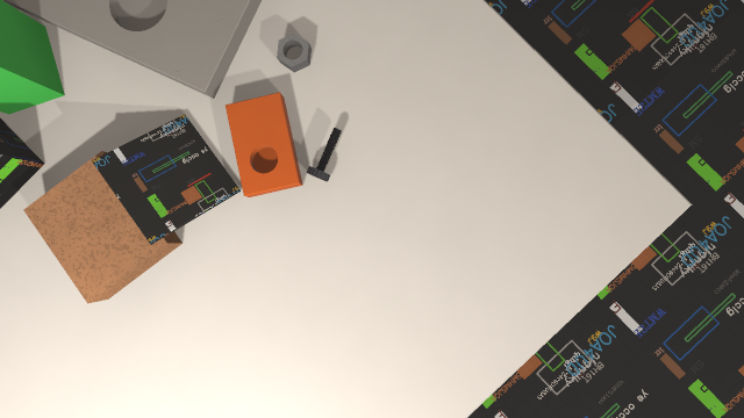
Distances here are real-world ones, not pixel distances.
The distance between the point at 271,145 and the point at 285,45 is 0.086 meters.
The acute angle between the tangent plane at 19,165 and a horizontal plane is 90°.
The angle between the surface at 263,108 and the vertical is 90°.
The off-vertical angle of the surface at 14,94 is 0°.
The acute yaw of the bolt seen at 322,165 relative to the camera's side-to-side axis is 67°.
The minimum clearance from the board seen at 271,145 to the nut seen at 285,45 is 0.023 meters.
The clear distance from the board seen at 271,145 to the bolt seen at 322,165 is 0.007 meters.
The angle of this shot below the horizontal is 86°.
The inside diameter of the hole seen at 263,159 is 0.023 meters.
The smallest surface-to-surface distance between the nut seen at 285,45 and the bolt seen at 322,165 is 0.060 meters.
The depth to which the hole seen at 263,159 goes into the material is 0.011 meters.
